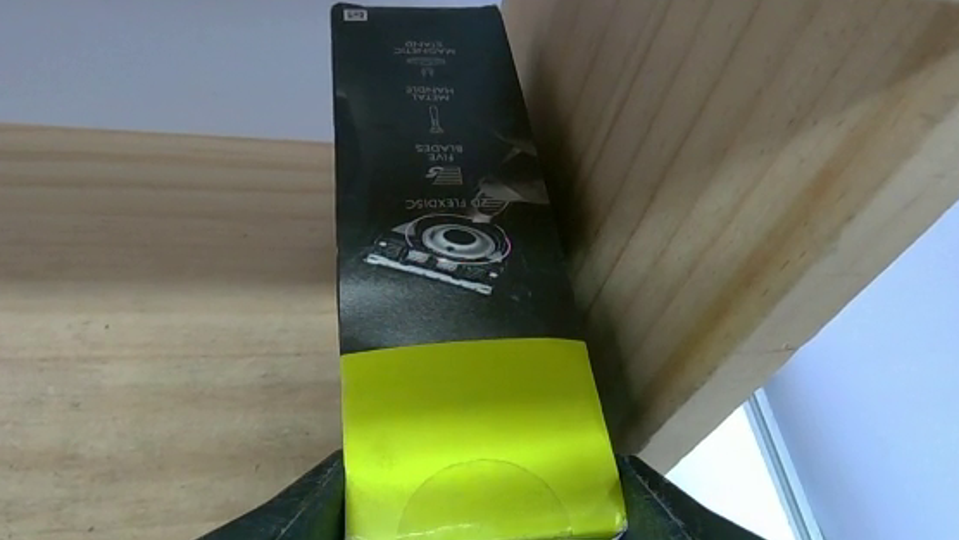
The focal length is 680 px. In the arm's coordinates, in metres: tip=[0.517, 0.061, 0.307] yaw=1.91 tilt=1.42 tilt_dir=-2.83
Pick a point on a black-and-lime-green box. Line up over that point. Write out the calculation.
Black-and-lime-green box: at (482, 477)
Going straight down, the gripper lands at: (474, 457)
Error right in the image: about -0.001 m
Error up in the image: about -0.013 m
Image right, in the arm's axes = (cos(yaw), sin(yaw)) = (cos(1.91), sin(1.91)) = (-0.333, 0.943)
Image up, in the arm's axes = (-sin(yaw), cos(yaw)) = (-0.943, -0.333)
Move = error right * image right + error up * image up = -0.001 * (-0.333, 0.943) + (-0.013) * (-0.943, -0.333) = (0.013, 0.003) m
New position = tip + move = (0.517, 0.061) + (0.013, 0.003) = (0.530, 0.064) m
Length of the move = sqrt(0.013^2 + 0.003^2) = 0.013 m
Lined up already (within 0.02 m)? 0.013 < 0.02, so yes
